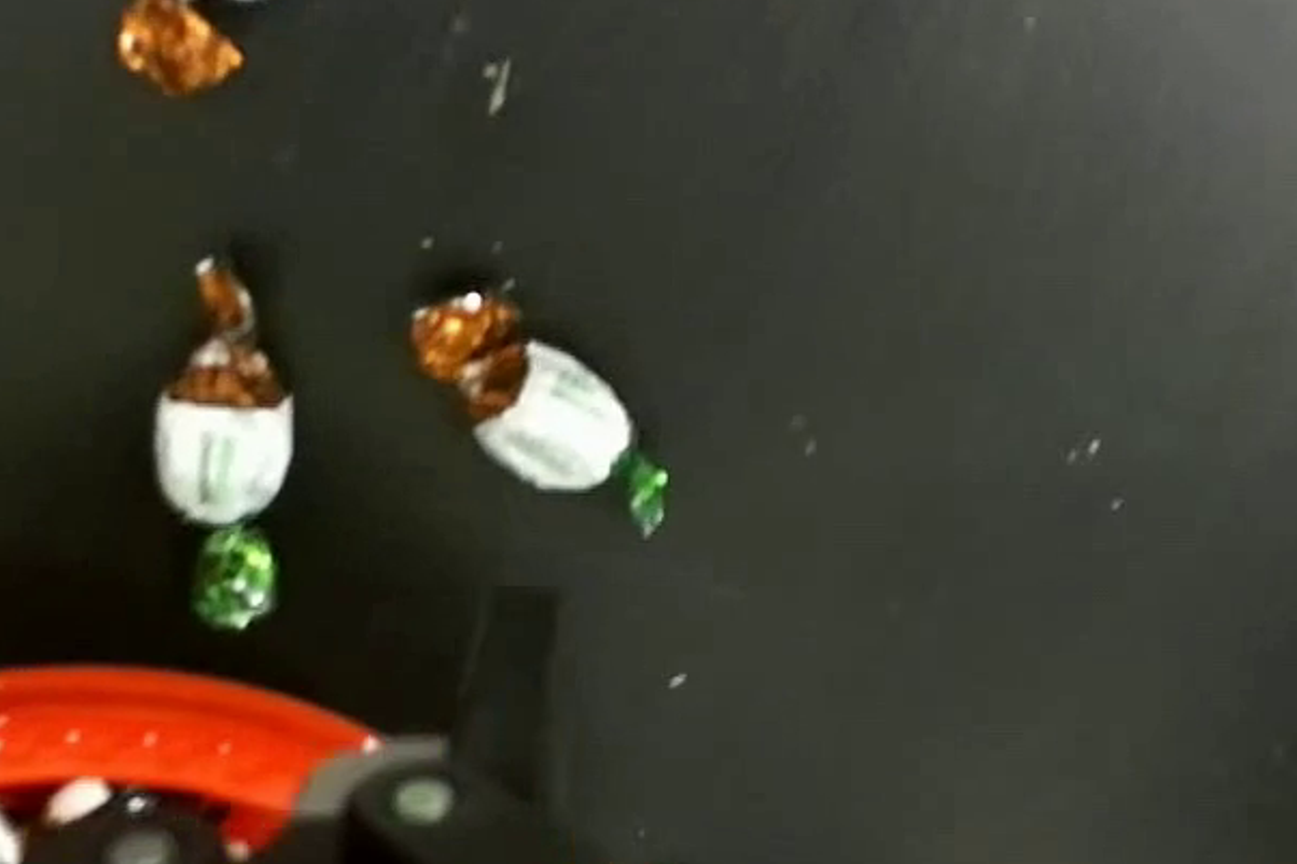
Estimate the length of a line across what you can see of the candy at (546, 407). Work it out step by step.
True span ~ 2.2 cm
Edge pixels: (500, 462), (583, 365)
Span in pixels = sqrt((583 - 500)**2 + (462 - 365)**2) = 128 px
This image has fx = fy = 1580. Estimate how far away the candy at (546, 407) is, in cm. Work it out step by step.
Distance = focal length * true span / span in pixels = 1580 * 2.2 / 128 = 27.2 cm
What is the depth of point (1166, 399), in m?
0.29
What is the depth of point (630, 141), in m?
0.26
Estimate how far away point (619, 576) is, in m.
0.29
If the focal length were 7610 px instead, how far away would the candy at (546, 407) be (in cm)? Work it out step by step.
Distance = focal length * true span / span in pixels = 7610 * 2.2 / 128 = 130.8 cm
